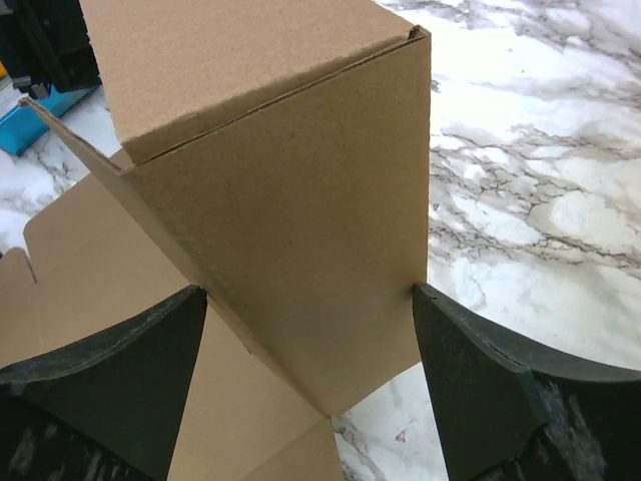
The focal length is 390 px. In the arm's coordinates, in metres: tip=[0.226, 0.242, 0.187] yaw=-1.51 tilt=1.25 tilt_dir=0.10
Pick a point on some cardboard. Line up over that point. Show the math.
Cardboard: at (270, 165)
Where the gripper would land: (307, 294)
Error right in the picture ~ 0.005 m (as if seen from straight overhead; perspective puts the point's pixel left of the landing spot)
Error up in the picture ~ 0.011 m
Picture right, in the arm's axes = (cos(yaw), sin(yaw)) = (cos(-1.51), sin(-1.51)) = (0.061, -0.998)
Picture up, in the arm's axes = (-sin(yaw), cos(yaw)) = (0.998, 0.061)
Move = error right * picture right + error up * picture up = 0.005 * (0.061, -0.998) + 0.011 * (0.998, 0.061) = (0.011, -0.004) m
Goal = tip + move = (0.226, 0.242) + (0.011, -0.004) = (0.237, 0.238) m
Length of the move = sqrt(0.011**2 + (-0.004)**2) = 0.012 m
Lined up before the move (within 0.02 m)? 0.012 < 0.02, so yes
